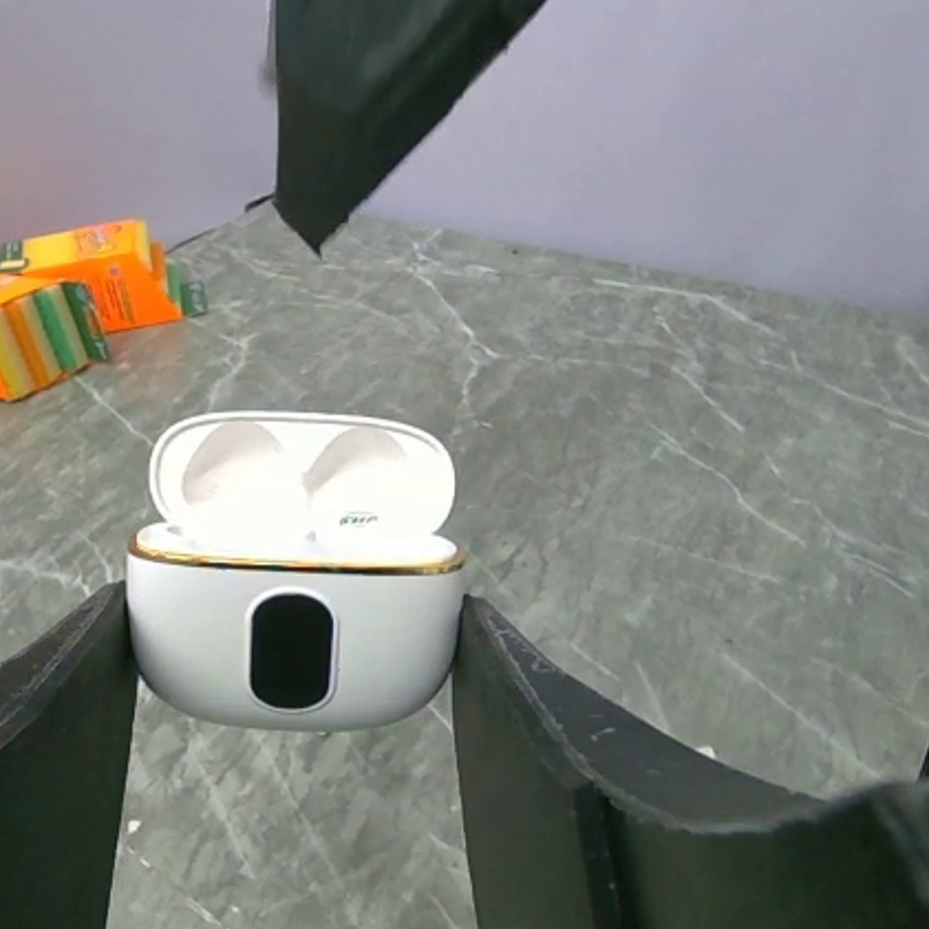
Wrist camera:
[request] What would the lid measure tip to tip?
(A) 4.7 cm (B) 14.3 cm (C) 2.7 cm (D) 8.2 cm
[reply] (A) 4.7 cm
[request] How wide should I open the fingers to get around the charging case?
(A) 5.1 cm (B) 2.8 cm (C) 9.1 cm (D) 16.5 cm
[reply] (A) 5.1 cm
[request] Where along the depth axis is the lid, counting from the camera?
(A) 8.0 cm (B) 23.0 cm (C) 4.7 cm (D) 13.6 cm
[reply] (D) 13.6 cm
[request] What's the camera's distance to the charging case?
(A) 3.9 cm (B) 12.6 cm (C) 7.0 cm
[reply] (B) 12.6 cm
